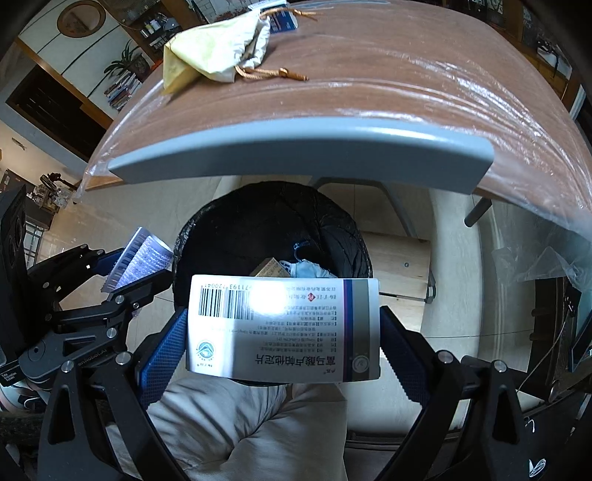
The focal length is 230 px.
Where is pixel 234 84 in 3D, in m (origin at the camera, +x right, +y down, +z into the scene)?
(-0.046, -0.151, 0.164)

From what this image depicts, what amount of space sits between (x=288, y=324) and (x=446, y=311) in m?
0.877

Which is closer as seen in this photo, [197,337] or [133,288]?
[197,337]

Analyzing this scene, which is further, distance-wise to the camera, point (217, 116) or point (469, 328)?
point (469, 328)

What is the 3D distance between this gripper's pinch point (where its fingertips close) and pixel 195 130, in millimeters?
156

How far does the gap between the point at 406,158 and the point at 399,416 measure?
916 mm

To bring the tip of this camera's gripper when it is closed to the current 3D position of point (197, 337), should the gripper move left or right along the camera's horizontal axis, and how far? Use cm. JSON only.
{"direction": "left", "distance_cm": 4.3}

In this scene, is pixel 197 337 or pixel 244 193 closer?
pixel 197 337

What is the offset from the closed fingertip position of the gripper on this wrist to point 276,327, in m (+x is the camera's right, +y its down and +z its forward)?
(-0.005, -0.003, -0.033)

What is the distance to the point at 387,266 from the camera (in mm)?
425

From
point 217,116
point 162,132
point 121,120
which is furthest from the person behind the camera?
point 121,120

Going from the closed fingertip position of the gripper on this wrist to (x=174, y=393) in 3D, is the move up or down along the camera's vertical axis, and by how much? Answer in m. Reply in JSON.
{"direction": "down", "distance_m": 0.161}

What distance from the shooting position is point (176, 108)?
0.186 m

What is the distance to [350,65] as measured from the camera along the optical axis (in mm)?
129

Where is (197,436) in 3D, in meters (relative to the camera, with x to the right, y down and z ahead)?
(-0.111, 0.234, 0.198)

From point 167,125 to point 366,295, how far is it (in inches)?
8.97

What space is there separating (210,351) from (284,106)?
15.3 centimetres

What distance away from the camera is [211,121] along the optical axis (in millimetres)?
153

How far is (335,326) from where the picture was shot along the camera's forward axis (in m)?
0.094

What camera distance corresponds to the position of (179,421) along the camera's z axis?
203mm

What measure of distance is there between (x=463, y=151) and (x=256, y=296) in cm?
11.8

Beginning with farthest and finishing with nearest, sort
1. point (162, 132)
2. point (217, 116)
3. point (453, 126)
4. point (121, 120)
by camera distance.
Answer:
point (121, 120) > point (162, 132) > point (217, 116) > point (453, 126)

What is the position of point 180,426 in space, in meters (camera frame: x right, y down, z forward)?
(-0.131, 0.220, 0.199)

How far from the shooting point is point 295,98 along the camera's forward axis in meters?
0.132

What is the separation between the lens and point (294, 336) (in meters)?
0.094

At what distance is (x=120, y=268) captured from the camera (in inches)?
5.73

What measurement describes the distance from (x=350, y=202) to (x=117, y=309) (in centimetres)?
93.7
